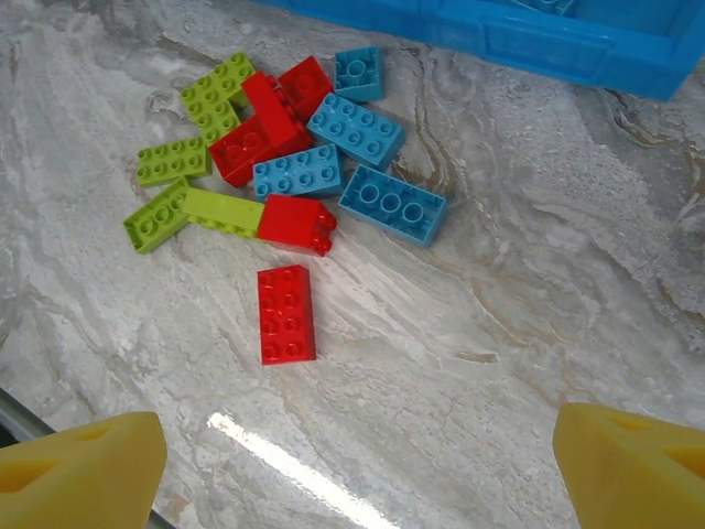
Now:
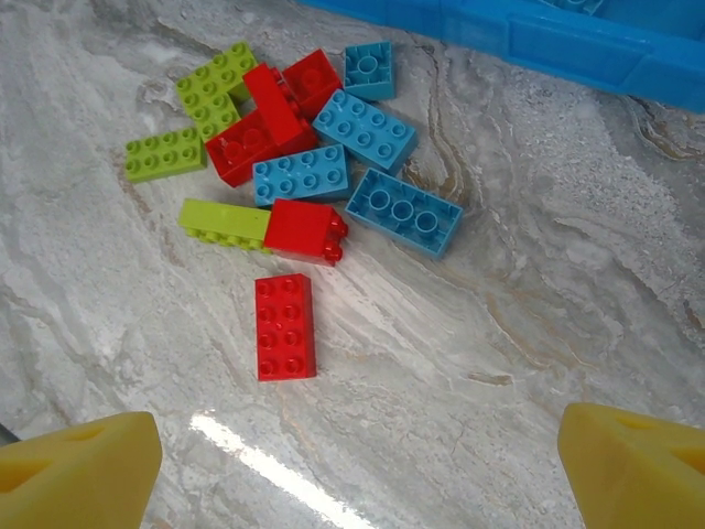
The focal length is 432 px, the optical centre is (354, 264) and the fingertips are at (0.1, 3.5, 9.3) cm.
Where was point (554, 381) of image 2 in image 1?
[536, 358]
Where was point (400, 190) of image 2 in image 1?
[389, 184]
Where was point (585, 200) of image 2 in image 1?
[563, 187]
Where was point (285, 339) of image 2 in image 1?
[286, 325]
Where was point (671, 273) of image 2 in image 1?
[644, 253]
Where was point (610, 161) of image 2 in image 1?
[586, 150]
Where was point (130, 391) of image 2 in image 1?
[146, 379]
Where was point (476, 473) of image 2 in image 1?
[465, 445]
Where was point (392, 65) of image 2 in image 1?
[380, 68]
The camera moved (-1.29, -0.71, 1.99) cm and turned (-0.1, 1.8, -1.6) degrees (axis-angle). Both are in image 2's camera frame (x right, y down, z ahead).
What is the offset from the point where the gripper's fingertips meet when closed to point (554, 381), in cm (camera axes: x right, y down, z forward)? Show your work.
Match in image 1: (536, 358)
Lens distortion: small
With the camera's turn undone = (536, 358) rotated by (0.1, -1.8, 1.6) degrees = (518, 361)
Shift in x = 518 - 554 = -36 px
Pixels from centre = 518 - 354 = 164 px
Depth = (focal length * move right - pixels from centre * move ahead) / shift = (432 * (-1.29) - 164 * 1.99) / (-36) = (-557.28 - 326.36) / (-36) = -883.64 / (-36) = 24.5 cm
Right of the camera ~ 11.5 cm
Down from the camera ~ 6.7 cm
From the fingertips = (right, down, depth) - fingertips = (11.5, 6.7, 24.5) - (0.1, 3.5, 9.3) = (11.4, 3.2, 15.2) cm
Is that point where the fingertips would close? no
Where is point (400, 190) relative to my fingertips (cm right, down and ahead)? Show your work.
Match in image 1: (389, 184)
Lens distortion: small
With the camera's turn undone = (389, 184) rotated by (0.1, -1.8, 1.6) degrees = (378, 184)
Shift in x = 378 - 400 = -22 px
Pixels from centre = 378 - 354 = 24 px
Depth = (focal length * move right - pixels from centre * move ahead) / shift = (432 * (-1.29) - 24 * 1.99) / (-22) = (-557.28 - 47.76) / (-22) = -605.04 / (-22) = 27.5 cm
Right of the camera = (x - centre x) * depth / focal length = (400 - 354) * 27.5 / 432 = 2.9 cm
Down from the camera = (y - centre y) * depth / focal length = (190 - 264) * 27.5 / 432 = -4.7 cm
From the fingertips = (right, down, depth) - fingertips = (2.9, -4.7, 27.5) - (0.1, 3.5, 9.3) = (2.8, -8.2, 18.2) cm
Is that point where the fingertips would close? no
